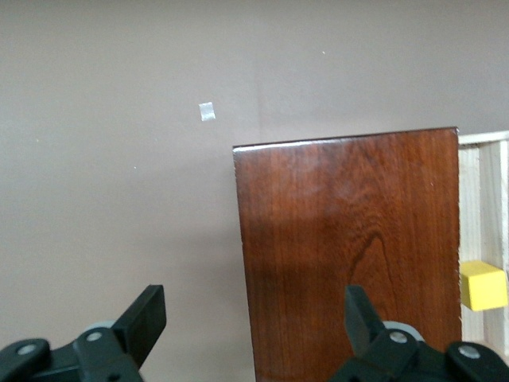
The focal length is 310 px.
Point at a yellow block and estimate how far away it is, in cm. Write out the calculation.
Position in the image: (483, 282)
Endpoints: (482, 261), (485, 309)
Size in the image = √((485 − 482)² + (309 − 261)²) = 48 px
Actual size ≈ 6.3 cm
Depth = focal length × actual size ÷ size in the image = 310 × 6.3 ÷ 48 = 40.7 cm
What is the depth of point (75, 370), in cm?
10.3
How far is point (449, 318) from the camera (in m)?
0.368
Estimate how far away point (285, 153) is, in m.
0.349
